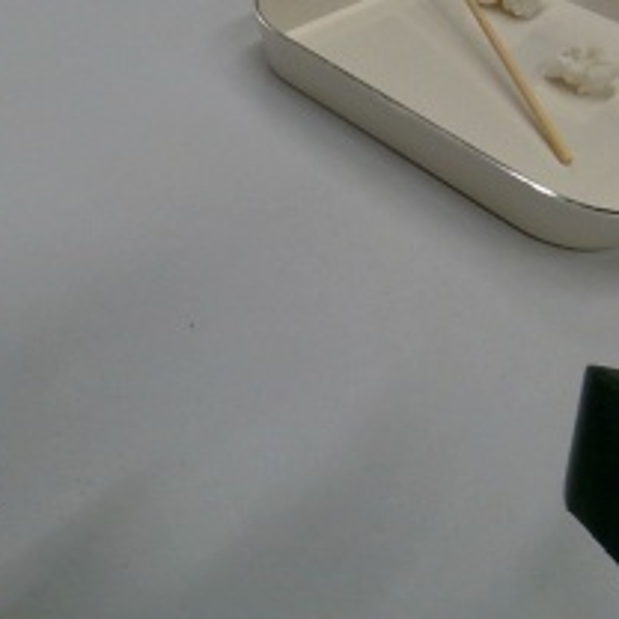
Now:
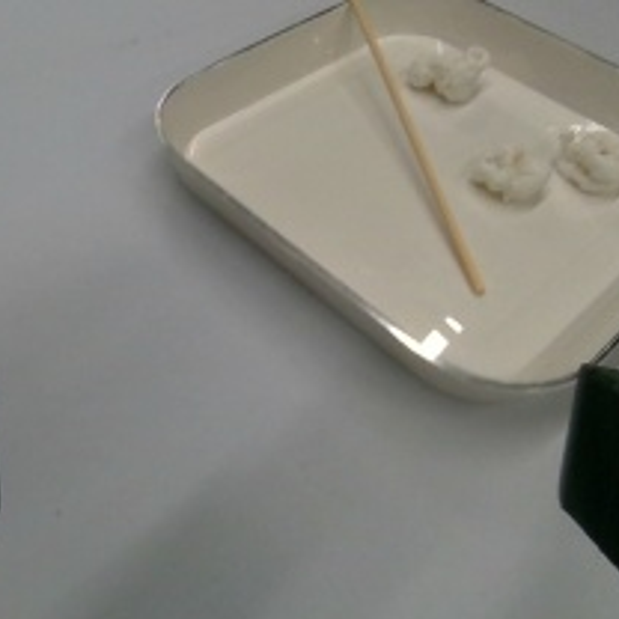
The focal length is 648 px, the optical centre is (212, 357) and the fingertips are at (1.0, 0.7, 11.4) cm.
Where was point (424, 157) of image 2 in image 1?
[504, 53]
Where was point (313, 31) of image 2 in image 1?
out of view
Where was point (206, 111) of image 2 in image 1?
[301, 11]
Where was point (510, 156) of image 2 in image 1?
[584, 51]
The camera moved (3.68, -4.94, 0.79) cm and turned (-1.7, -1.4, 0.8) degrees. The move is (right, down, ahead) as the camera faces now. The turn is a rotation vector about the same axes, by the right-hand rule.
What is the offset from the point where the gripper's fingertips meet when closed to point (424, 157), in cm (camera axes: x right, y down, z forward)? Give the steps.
Same point in image 1: (504, 53)
Lens distortion: small
Corrected for the turn = (504, 53) rotated by (1.7, 1.4, -0.8) degrees = (523, 21)
Parallax in y = 21 - 157 = -136 px
Pixels from centre = 21 - 357 = -336 px
Depth = (focal length * move down - pixels from centre * move ahead) / parallax = (648 * (-4.94) - (-336) * 0.79) / (-136) = (-3201.12 - (-265.44)) / (-136) = -2935.68 / (-136) = 21.6 cm
Right of the camera = (x - centre x) * depth / focal length = (424 - 212) * 21.6 / 648 = 7.1 cm
Down from the camera = (y - centre y) * depth / focal length = (157 - 357) * 21.6 / 648 = -6.7 cm
From the fingertips = (right, down, depth) - fingertips = (7.1, -6.7, 21.6) - (1.0, 0.7, 11.4) = (6.1, -7.4, 10.2) cm
Would closing now pinch that exact spot? no
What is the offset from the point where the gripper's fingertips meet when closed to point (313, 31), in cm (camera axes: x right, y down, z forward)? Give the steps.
Same point in image 1: out of view, so can't triangulate
Depth by eye ≈ 23.9 cm
Right of the camera = (x - centre x) * depth / focal length = (313 - 212) * 23.9 / 648 = 3.7 cm
Down from the camera = (y - centre y) * depth / focal length = (31 - 357) * 23.9 / 648 = -12.0 cm
From the fingertips = (right, down, depth) - fingertips = (3.7, -12.0, 23.9) - (1.0, 0.7, 11.4) = (2.7, -12.7, 12.5) cm
Would closing now pinch that exact spot? no
